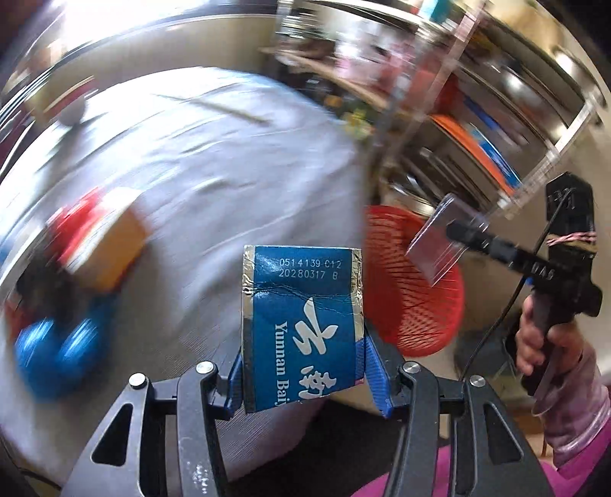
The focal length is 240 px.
How far from the camera would you say pixel (282, 91) is?
Answer:
The camera is 0.411 m from pixel (282, 91).
How much more remote from the camera is the grey-clothed round table at (229, 153) than pixel (286, 268)?
Answer:
0.188 m more distance.
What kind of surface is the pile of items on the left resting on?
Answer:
They're on a table covered with a grey cloth.
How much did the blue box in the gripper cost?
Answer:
Can't tell from the photo.
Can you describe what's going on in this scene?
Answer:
A black gripper with blue pads is holding a small blue and white box with Chinese characters on it, near a table covered in a grey cloth. On the right, a hand holds another black device with a clear piece at its tip, near a red basket. Behind that, metal shelves are filled with assorted household items.
What is the depth value of pixel (144, 366)?
Answer:
0.155 m, roughly.
delta depth pixel (335, 137) vs pixel (167, 180)?
Answer:
Close to 0.087 m.
